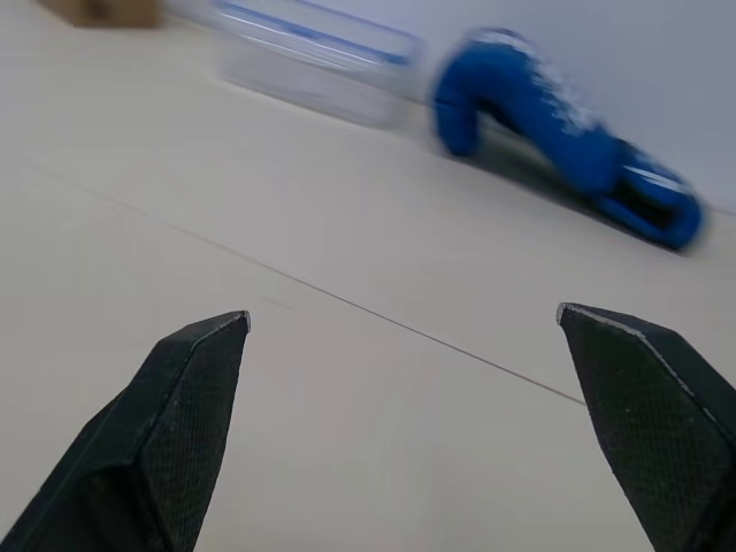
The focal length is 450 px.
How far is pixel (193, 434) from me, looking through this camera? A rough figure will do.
I'd estimate 7cm.

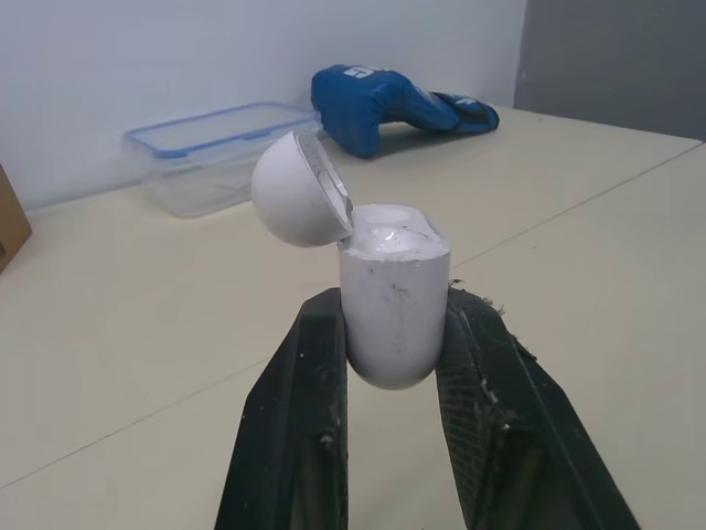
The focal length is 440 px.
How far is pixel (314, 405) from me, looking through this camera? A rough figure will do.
I'd estimate 6cm.

